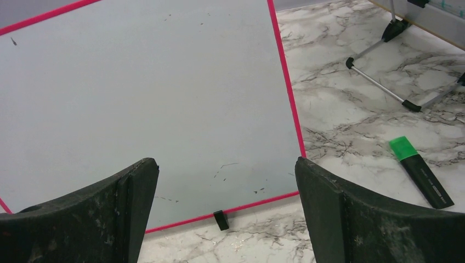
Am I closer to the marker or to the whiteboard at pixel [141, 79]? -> the whiteboard
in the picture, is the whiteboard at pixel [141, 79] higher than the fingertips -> yes
